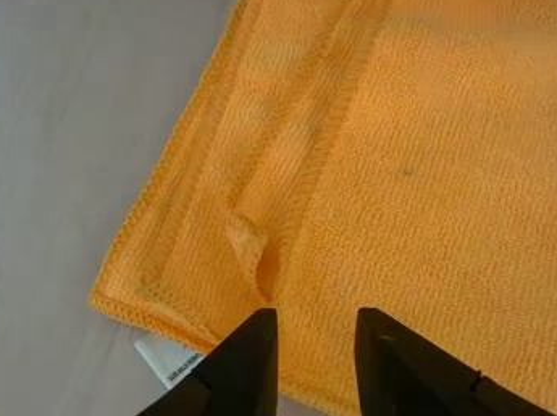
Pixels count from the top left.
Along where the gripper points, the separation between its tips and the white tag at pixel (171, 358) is 0.054 meters.
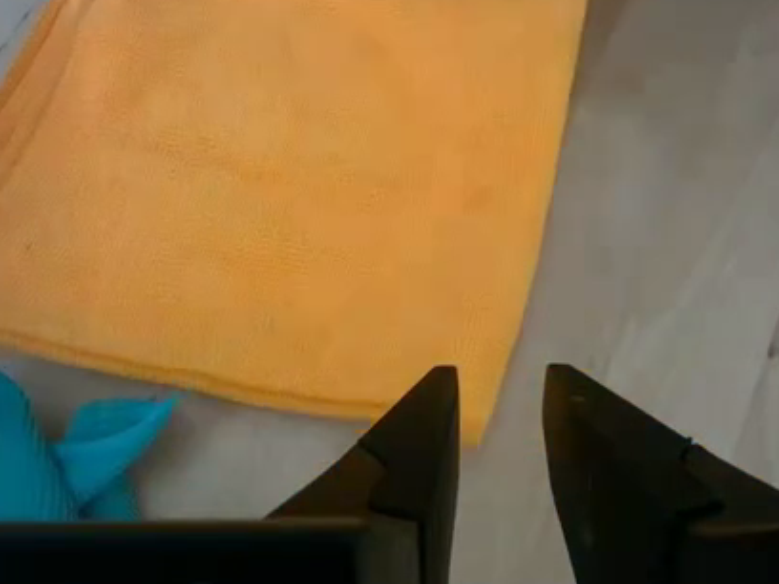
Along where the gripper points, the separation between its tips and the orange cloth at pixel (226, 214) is 0.117 meters.
